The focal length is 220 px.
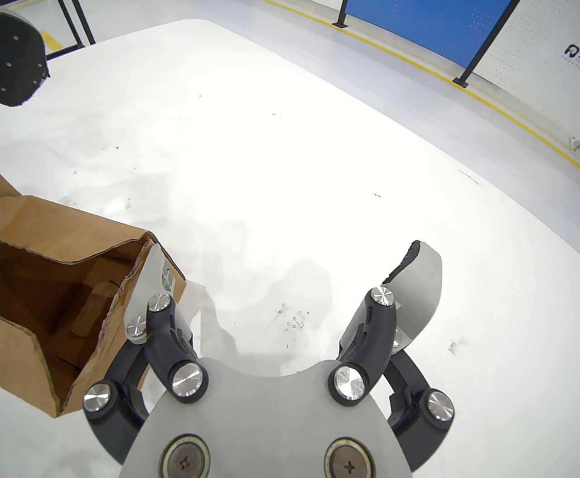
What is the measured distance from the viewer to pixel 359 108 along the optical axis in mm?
317

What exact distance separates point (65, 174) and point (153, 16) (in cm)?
287.5

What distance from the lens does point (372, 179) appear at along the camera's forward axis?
0.25m

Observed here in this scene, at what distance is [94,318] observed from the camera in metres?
0.16

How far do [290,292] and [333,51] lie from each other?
2.47 metres

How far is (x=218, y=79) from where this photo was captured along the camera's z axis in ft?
1.08

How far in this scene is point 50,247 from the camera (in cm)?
10.4

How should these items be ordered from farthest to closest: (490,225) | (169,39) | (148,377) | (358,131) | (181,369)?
1. (169,39)
2. (358,131)
3. (490,225)
4. (148,377)
5. (181,369)

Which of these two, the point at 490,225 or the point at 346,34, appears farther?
the point at 346,34

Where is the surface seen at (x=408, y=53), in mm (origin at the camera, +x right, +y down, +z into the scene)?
(1368, -1852, 1979)

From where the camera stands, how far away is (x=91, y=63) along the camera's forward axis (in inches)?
13.50

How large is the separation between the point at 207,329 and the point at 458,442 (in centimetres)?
20.3

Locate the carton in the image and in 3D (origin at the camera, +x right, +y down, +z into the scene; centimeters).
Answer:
[59,254], at (-10.5, 0.8, 10.6)

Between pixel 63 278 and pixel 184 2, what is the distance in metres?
3.46

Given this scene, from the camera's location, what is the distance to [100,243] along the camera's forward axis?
0.11m

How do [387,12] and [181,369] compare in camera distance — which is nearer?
[181,369]

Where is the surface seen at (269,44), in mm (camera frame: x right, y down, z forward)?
(-29, -1706, 1821)

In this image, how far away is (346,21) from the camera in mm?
2163
